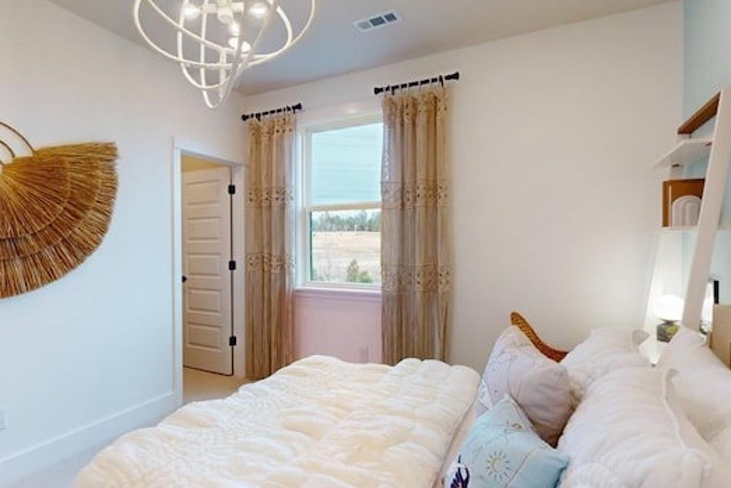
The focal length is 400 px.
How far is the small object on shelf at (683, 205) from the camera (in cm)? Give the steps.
Edges: (683, 178), (683, 227)
True size ≈ 23.6 cm
Size in the image = 227 - 178 = 49 px
Distance from the camera = focal length × true size / size in the image = 400 × 23.6 / 49 = 192.7 cm
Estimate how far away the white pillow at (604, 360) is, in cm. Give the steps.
Edges: (568, 375), (648, 334)
True size ≈ 32.1 cm
Size in the image = √((648 - 568)² + (375 - 334)²) = 90 px
Distance from the camera = focal length × true size / size in the image = 400 × 32.1 / 90 = 142.7 cm
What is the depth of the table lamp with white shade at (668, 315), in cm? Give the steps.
Edges: (669, 294), (664, 342)
True size ≈ 25.6 cm
Size in the image = √((669 - 664)² + (342 - 294)²) = 48 px
Distance from the camera = focal length × true size / size in the image = 400 × 25.6 / 48 = 213.3 cm
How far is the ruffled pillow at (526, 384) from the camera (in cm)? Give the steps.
Edges: (484, 367), (576, 404)
True size ≈ 30.7 cm
Size in the image = √((576 - 484)² + (404 - 367)²) = 99 px
Distance from the camera = focal length × true size / size in the image = 400 × 30.7 / 99 = 124.0 cm
